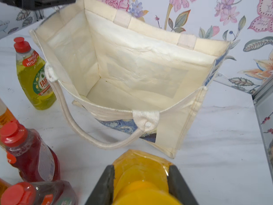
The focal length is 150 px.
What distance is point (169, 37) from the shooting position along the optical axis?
302 millimetres

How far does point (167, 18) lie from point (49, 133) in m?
0.586

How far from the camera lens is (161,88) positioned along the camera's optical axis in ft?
1.416

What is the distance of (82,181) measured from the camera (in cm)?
37.4

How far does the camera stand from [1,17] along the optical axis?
66.6cm

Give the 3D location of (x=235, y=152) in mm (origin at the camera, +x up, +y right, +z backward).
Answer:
(-148, 317, -475)

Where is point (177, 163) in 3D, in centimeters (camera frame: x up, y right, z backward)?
(-16.1, 11.8, -43.0)

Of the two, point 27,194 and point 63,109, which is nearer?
point 27,194

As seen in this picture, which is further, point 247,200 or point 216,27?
point 216,27

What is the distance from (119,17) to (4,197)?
1.093 feet

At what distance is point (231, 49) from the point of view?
59.4 cm

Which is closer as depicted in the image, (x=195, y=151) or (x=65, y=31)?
(x=65, y=31)

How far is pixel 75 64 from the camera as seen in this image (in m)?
0.401

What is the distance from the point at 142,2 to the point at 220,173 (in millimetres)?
643

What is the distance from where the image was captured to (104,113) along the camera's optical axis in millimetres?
232

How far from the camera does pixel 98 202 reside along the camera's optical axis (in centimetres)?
6.8

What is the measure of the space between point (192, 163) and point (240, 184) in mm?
138

